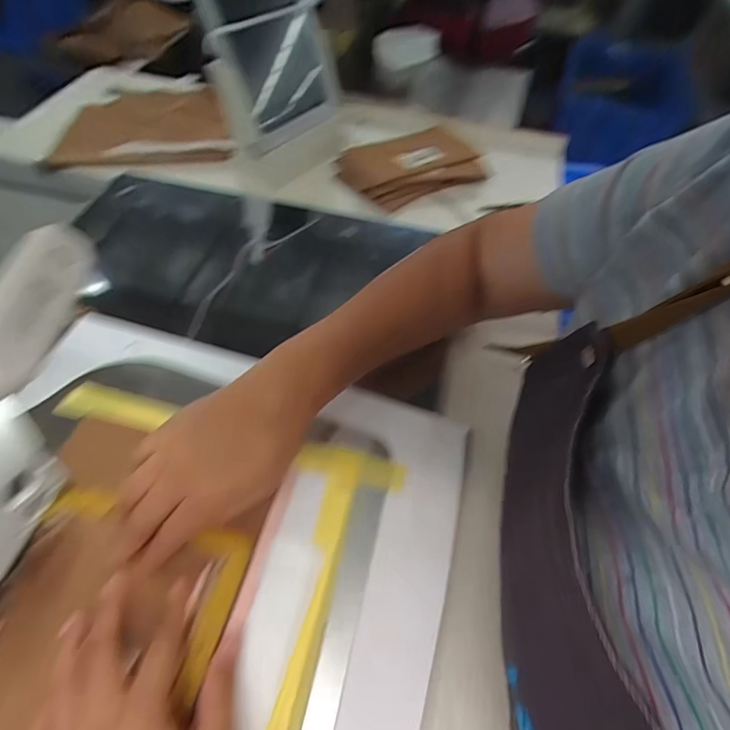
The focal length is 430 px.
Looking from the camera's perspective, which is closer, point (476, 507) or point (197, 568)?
point (197, 568)

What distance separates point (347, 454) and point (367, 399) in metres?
0.055

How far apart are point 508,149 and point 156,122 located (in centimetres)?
57.8

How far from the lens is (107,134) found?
29.50 inches

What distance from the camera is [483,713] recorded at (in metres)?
0.282

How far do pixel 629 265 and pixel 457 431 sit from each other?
0.593ft

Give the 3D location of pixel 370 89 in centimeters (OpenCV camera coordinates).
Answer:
(2.0, -95.8, 149.1)

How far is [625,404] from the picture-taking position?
23.5 centimetres

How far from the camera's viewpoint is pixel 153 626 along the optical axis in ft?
0.930

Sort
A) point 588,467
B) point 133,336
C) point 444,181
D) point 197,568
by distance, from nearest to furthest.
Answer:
point 588,467, point 197,568, point 133,336, point 444,181

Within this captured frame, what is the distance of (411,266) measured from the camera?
36.6 cm

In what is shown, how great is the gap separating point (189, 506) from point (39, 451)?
90 mm

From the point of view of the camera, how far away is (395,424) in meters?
0.367

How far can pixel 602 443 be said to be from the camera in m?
0.233

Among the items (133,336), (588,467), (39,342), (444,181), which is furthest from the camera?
(444,181)

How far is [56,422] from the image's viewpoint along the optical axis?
14.19 inches

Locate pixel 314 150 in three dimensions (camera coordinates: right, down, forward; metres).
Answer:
(-0.075, -0.315, 0.629)

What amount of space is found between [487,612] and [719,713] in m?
0.170

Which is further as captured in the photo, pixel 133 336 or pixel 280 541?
pixel 133 336

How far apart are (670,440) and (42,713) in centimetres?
36.6

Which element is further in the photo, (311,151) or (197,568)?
(311,151)

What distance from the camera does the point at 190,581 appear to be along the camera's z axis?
0.974 ft

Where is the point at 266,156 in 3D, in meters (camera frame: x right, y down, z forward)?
(-0.131, -0.276, 0.569)
